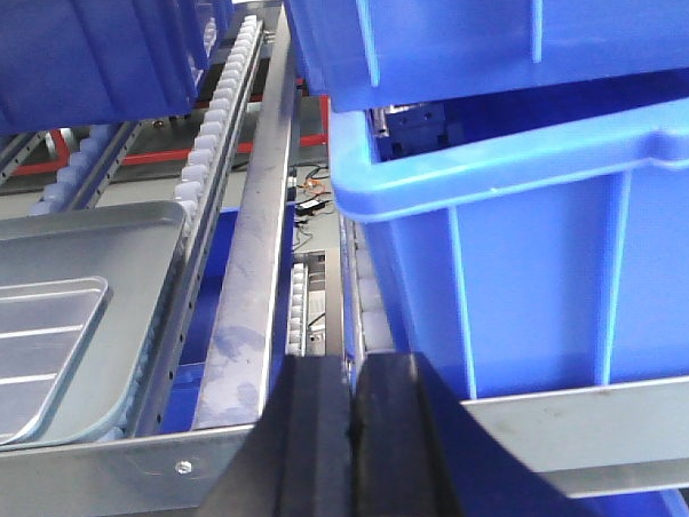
The estimated depth of point (x=286, y=398) from the camera is 3.9 inches.
Point (x=356, y=405) appears at a camera distance of 3.8 inches.
Measured from the camera, point (x=258, y=368) sits behind point (x=468, y=367) by 2.1 inches.
From the lens, point (x=670, y=206) is about 9.0 inches away.
Along the camera's viewing axis, point (x=226, y=133) is 27.1 inches out.
Between point (x=356, y=405) and point (x=670, y=206), the distance is 7.4 inches.
Point (x=226, y=133) and point (x=258, y=368) are 16.8 inches apart.
The straight-line distance between point (x=468, y=367) and point (x=596, y=25) is 6.5 inches.
